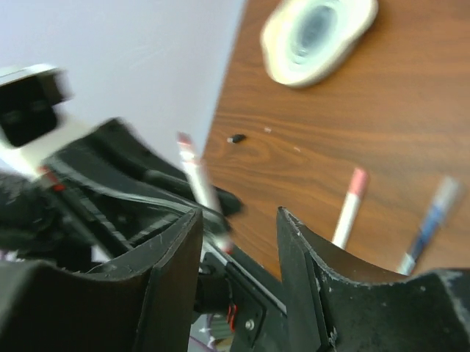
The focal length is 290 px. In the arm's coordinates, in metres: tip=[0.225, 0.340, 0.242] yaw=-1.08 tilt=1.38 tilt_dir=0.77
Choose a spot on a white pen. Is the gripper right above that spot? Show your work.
White pen: pixel (204, 193)
Going straight down, the gripper lands at: (435, 246)
Error right in the picture ≈ -0.022 m
Error up in the picture ≈ 0.015 m
Picture right, in the arm's axes = (cos(yaw), sin(yaw)) = (cos(-1.08), sin(-1.08)) = (0.471, -0.882)
Picture up, in the arm's axes = (-sin(yaw), cos(yaw)) = (0.882, 0.471)
Move = error right · picture right + error up · picture up = -0.022 · (0.471, -0.882) + 0.015 · (0.882, 0.471) = (0.003, 0.026) m
New position = tip + move = (0.225, 0.340) + (0.003, 0.026) = (0.228, 0.366) m
Length of the move = √(0.003² + 0.026²) = 0.026 m
Lined up (within 0.02 m)? 0.026 ≥ 0.02, so no
